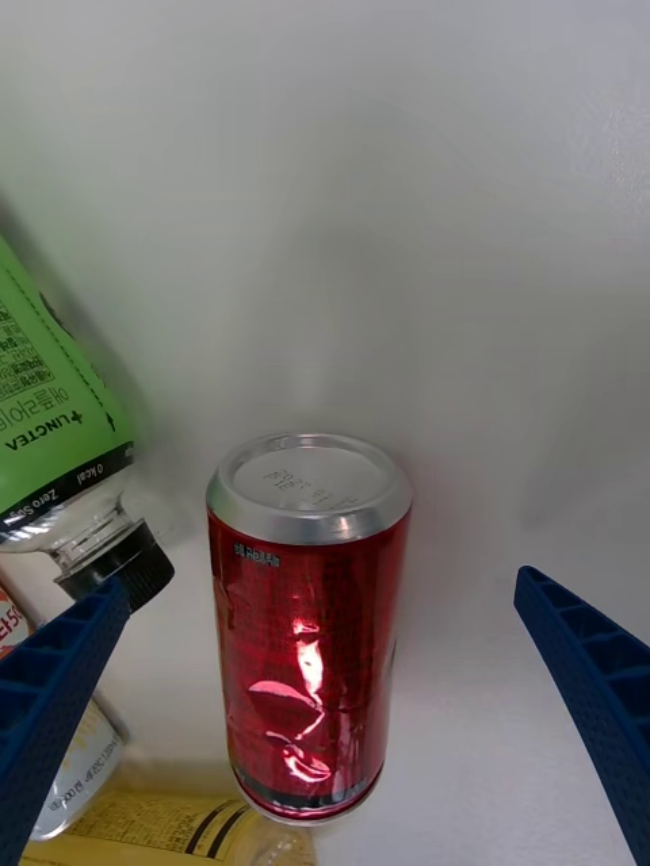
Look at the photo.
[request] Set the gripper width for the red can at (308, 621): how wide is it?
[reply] 4.7 cm
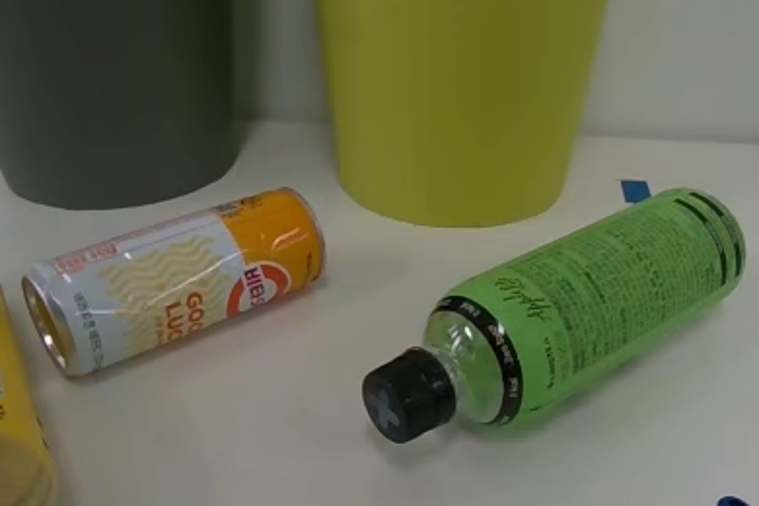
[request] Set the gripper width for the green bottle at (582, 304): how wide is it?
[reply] 6.2 cm
